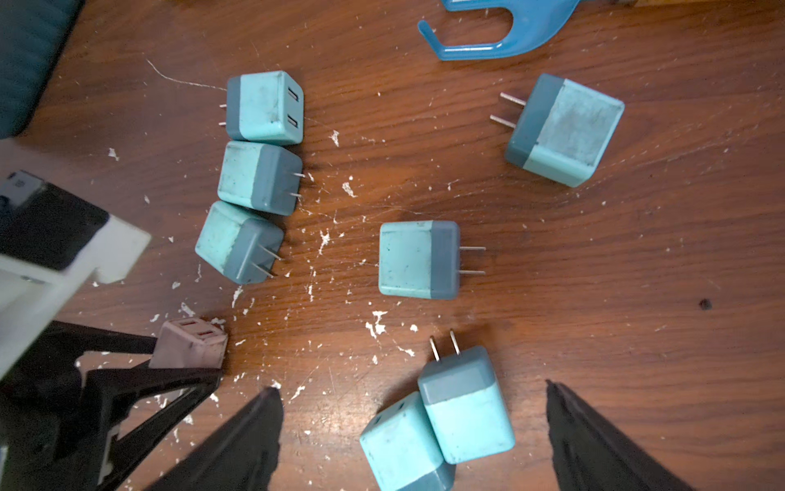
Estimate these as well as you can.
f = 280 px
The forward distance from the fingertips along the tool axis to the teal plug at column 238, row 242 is 4.1 in.
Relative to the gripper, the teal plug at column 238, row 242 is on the left.
